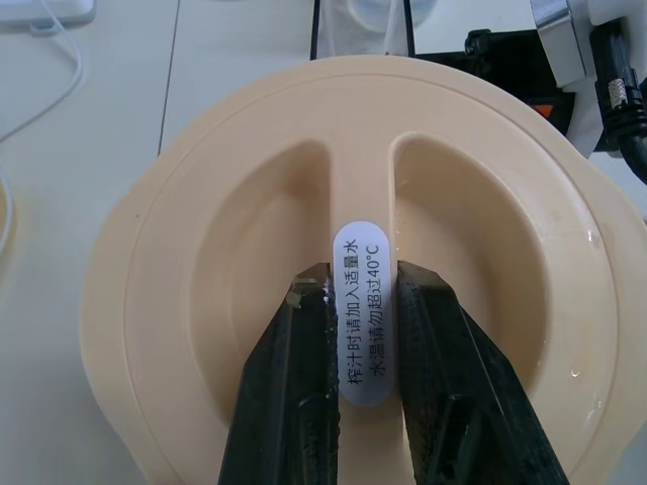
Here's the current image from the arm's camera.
**Question:** Is it more than 6 cm from the camera to the surface at (387, 58)?
(A) Yes (B) No
**Answer:** (A)

**Question:** For this image, determine the depth of the surface at (181, 377).
(A) 13.9 cm (B) 9.5 cm (C) 6.4 cm
**Answer:** (B)

**Question:** The surface at (240, 162) is how far from the camera?
(A) 10.8 cm (B) 7.5 cm
**Answer:** (A)

**Question:** Quick one: depth of the surface at (399, 255)?
(A) 11.9 cm (B) 22.2 cm (C) 6.4 cm (D) 3.4 cm
**Answer:** (A)

**Question:** Tell me if the surface at (195, 337) is beyond 14 cm from the camera.
(A) No (B) Yes
**Answer:** (A)

